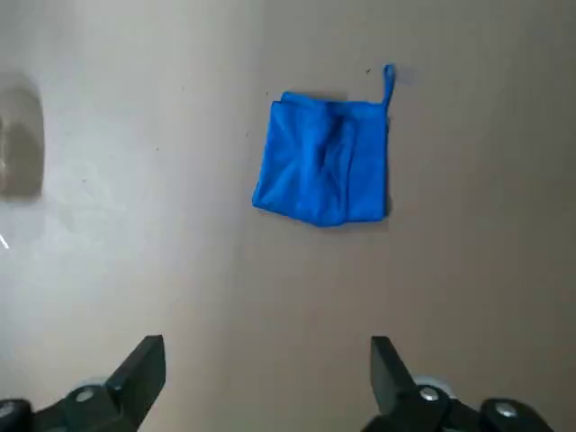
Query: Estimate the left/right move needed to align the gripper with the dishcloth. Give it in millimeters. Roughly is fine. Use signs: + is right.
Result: 50
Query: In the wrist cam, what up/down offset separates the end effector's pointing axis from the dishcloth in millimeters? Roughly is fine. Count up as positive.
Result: 95
